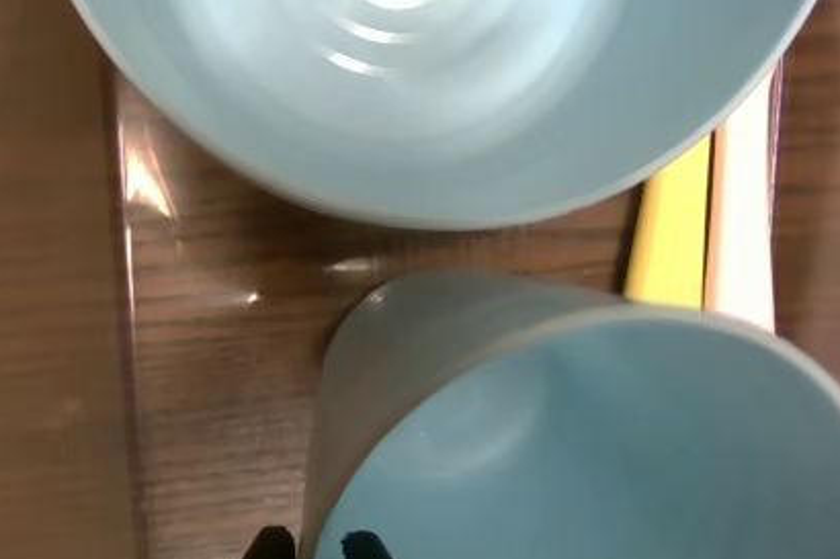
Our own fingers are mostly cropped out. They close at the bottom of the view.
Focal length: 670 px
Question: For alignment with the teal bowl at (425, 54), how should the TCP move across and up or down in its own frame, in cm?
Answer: Shift 2.2 centimeters right and 6.1 centimeters up.

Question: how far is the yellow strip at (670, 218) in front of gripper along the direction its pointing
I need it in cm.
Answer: That'd be 8.1 centimeters.

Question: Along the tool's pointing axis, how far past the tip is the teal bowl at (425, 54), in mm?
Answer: Estimated 81 millimeters.

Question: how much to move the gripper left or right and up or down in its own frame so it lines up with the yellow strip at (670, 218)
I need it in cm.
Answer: You'd move 8.3 centimeters right and 2.5 centimeters up.

